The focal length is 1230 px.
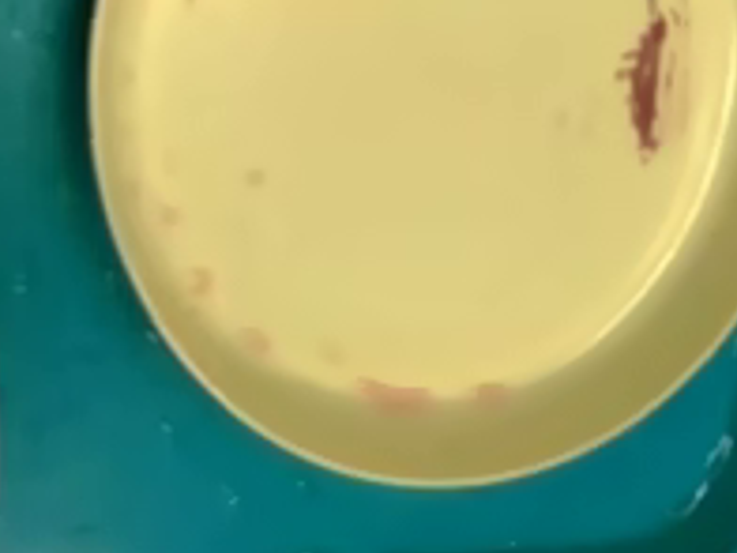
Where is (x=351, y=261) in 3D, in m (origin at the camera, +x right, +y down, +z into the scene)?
(-0.005, -0.004, 0.288)

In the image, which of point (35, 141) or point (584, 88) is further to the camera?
point (584, 88)

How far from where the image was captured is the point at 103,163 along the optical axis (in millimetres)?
239

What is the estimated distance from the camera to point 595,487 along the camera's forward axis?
1.105 ft

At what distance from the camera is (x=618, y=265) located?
32.1cm

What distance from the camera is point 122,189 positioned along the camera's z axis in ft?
0.82

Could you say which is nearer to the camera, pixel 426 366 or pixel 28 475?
pixel 28 475

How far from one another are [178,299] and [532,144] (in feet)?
0.32

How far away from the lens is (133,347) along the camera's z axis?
0.27m

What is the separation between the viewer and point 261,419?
0.877ft

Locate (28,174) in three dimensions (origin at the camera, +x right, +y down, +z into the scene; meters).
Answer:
(-0.072, -0.021, 0.252)

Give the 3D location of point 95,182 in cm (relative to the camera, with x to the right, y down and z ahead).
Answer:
(-5.9, -2.0, 25.9)

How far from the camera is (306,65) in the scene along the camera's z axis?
27.3 centimetres

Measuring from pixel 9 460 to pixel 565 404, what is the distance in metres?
0.14

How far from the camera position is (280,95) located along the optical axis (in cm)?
27.1

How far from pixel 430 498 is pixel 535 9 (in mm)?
123

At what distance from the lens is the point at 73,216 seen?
0.847 ft

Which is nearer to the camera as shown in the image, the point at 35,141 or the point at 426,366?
the point at 35,141

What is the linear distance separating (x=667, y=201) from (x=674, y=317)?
0.03 m

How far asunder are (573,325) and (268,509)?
0.297ft

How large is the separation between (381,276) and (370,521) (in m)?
0.06
